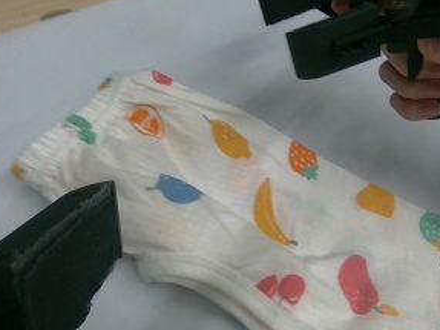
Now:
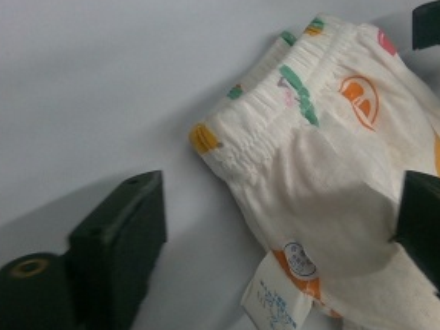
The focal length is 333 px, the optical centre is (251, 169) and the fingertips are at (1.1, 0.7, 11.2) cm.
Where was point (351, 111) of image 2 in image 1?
[132, 128]
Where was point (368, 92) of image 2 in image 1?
[152, 113]
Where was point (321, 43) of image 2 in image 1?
[108, 92]
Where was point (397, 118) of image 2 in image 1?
[175, 122]
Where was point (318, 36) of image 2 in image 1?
[106, 88]
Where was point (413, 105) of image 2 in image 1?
[185, 111]
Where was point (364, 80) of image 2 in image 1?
[146, 106]
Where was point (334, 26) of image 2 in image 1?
[116, 79]
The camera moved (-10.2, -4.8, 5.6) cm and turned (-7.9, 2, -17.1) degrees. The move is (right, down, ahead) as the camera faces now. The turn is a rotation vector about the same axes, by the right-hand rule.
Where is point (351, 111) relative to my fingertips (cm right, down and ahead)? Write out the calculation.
In image 1: (132, 128)
Lens distortion: small
Corrected for the turn = (132, 128) rotated by (7.9, -2, 17.1) degrees = (140, 43)
Disparity in x = 140 - 351 = -211 px
Pixels from centre = 140 - 251 = -111 px
Depth = (focal length × move right - pixels from centre × move ahead) / disparity = (333 × (-10.2) - (-111) × 5.6) / (-211) = (-3396.6 - (-621.6)) / (-211) = -2775 / (-211) = 13.2 cm
Right of the camera = (x - centre x) × depth / focal length = (351 - 251) × 13.2 / 333 = 4.0 cm
Down from the camera = (y - centre y) × depth / focal length = (111 - 169) × 13.2 / 333 = -2.3 cm
From the fingertips = (right, down, depth) - fingertips = (4.0, -2.3, 13.2) - (1.1, 0.7, 11.2) = (2.9, -3.0, 2.0) cm
Would closing now pinch that exact spot? no
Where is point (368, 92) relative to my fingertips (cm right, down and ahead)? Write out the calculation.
In image 1: (152, 113)
Lens distortion: small
Corrected for the turn = (152, 113) rotated by (7.9, -2, 17.1) degrees = (164, 34)
Disparity in x = 164 - 368 = -204 px
Pixels from centre = 164 - 251 = -87 px
Depth = (focal length × move right - pixels from centre × move ahead) / disparity = (333 × (-10.2) - (-87) × 5.6) / (-204) = (-3396.6 - (-487.2)) / (-204) = -2909.4 / (-204) = 14.3 cm
Right of the camera = (x - centre x) × depth / focal length = (368 - 251) × 14.3 / 333 = 5.0 cm
Down from the camera = (y - centre y) × depth / focal length = (92 - 169) × 14.3 / 333 = -3.3 cm
From the fingertips = (right, down, depth) - fingertips = (5.0, -3.3, 14.3) - (1.1, 0.7, 11.2) = (3.9, -4.0, 3.1) cm
Would closing now pinch that exact spot? no
